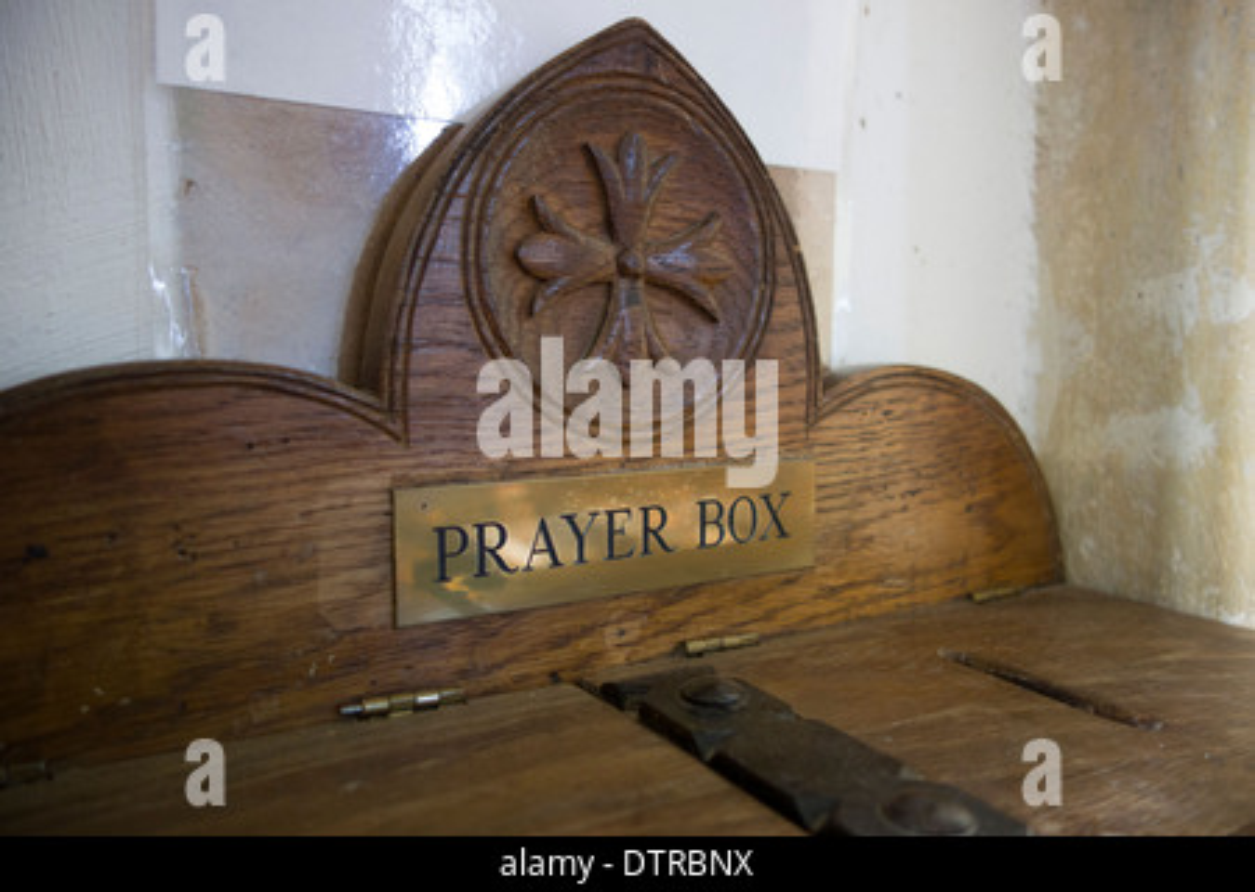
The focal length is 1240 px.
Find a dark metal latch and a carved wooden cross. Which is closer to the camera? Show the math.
Dark metal latch: pixel (801, 762), depth ≈ 30.3 cm
Carved wooden cross: pixel (626, 255), depth ≈ 37.1 cm
Comparison: 30.3 < 37.1
Closer to the camera: dark metal latch
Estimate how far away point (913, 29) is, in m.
0.457
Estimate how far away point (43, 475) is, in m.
0.304
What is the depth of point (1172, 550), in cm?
44.7
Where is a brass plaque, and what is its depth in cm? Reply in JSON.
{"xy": [595, 539], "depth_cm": 37.1}
